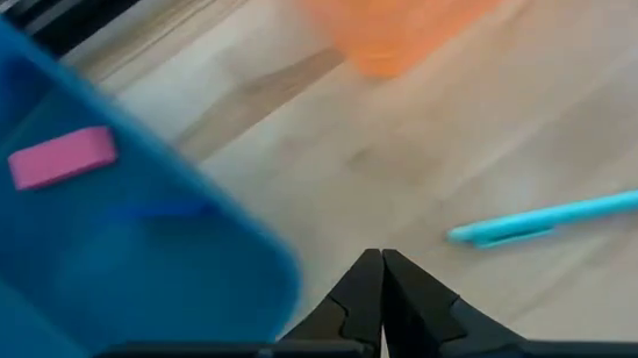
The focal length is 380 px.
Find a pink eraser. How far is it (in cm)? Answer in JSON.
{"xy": [62, 156], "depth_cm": 18.5}
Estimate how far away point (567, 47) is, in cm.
18.7
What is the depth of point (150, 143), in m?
0.189
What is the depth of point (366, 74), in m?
0.189
